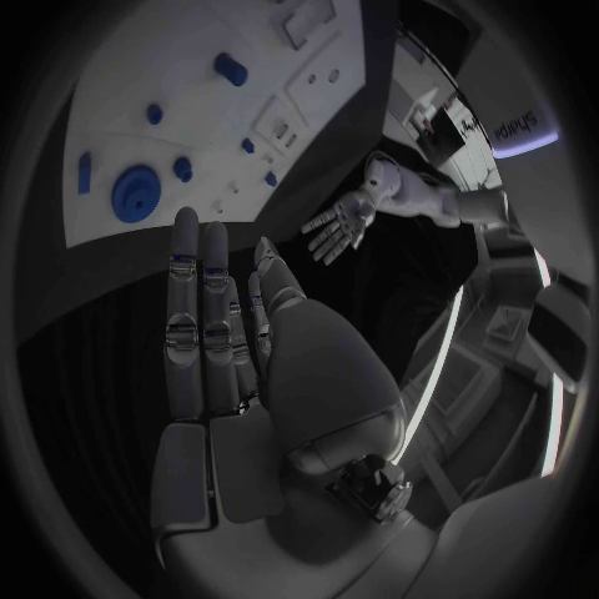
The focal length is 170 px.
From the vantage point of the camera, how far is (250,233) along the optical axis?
0.477 metres

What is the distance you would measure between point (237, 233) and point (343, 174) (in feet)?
1.679

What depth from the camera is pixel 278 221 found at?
566 millimetres

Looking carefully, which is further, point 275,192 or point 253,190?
point 275,192

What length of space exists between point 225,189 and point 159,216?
118mm

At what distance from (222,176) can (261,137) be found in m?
0.079

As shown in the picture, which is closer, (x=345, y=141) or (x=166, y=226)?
(x=166, y=226)

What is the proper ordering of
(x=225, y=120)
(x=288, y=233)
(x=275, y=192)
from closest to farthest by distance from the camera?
(x=225, y=120) < (x=275, y=192) < (x=288, y=233)

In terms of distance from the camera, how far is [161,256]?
0.797 ft

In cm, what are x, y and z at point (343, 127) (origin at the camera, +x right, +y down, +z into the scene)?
(12.6, -35.8, 34.0)

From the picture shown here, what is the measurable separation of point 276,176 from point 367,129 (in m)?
0.368

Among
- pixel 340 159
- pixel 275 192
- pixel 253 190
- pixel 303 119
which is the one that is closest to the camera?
pixel 303 119

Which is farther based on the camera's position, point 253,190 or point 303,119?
point 253,190

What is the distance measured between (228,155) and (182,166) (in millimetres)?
79

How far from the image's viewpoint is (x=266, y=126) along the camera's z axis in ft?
0.647

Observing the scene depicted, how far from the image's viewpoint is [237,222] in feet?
1.231

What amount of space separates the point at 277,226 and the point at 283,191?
17.9cm

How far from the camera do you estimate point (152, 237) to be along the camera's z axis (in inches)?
7.82

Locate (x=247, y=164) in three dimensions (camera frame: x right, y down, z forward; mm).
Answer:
(-82, -186, 246)

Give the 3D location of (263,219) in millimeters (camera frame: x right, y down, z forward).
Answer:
(-93, -189, 468)

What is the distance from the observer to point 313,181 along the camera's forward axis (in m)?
0.501

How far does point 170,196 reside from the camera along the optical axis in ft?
0.570

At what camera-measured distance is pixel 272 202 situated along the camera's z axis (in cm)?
42.7
